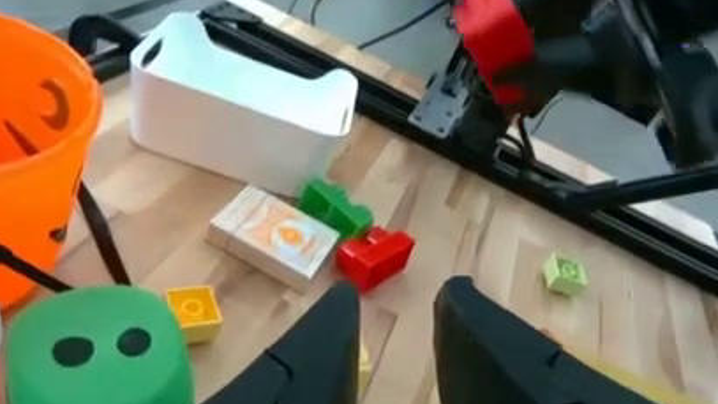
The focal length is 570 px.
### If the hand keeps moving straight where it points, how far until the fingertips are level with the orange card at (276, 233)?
Approx. 33.0 cm.

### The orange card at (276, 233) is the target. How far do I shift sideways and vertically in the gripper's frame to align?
Left: 6.5 cm, down: 12.7 cm.

